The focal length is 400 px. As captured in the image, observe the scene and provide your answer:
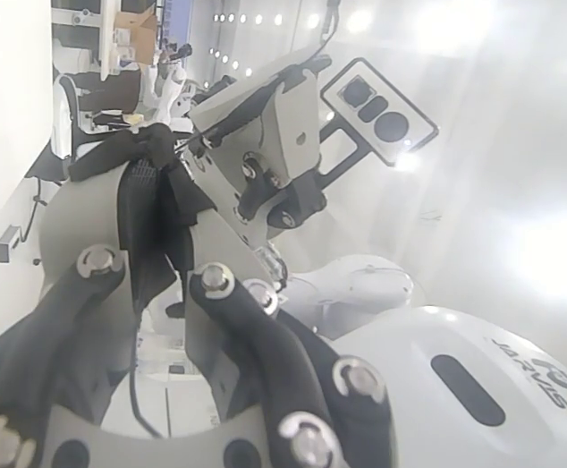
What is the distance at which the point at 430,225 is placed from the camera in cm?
508.6

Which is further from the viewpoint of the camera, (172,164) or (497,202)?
(497,202)

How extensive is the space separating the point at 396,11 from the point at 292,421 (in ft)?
19.795

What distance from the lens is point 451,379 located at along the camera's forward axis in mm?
442

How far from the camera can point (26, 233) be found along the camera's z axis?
248.8 cm

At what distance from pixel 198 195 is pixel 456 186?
16.640 ft

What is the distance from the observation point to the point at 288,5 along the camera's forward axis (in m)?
6.584

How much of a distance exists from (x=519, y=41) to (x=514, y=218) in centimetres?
166.1

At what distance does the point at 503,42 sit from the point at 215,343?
517.4 centimetres

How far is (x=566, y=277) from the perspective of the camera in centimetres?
424.2

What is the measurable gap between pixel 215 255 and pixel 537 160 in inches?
188.07

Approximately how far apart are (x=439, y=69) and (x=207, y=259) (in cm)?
539.6

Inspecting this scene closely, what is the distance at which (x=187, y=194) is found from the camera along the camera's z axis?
117 mm

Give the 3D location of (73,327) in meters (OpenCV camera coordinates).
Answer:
(-0.042, 0.019, 0.075)

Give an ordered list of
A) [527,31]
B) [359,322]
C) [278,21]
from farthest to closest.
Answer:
[278,21] > [527,31] > [359,322]

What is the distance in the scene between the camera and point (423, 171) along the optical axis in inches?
201.22

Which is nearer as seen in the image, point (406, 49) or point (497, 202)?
point (497, 202)

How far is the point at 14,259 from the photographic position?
2368 mm

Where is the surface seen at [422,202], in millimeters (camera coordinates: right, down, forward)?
(1446, -413, 5146)

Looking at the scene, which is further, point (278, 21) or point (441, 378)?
point (278, 21)

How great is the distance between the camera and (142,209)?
0.376 ft

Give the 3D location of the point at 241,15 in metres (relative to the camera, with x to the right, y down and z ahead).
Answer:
(-0.713, -3.804, 6.566)

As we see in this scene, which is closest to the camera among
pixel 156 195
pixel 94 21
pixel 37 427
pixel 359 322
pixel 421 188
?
pixel 37 427
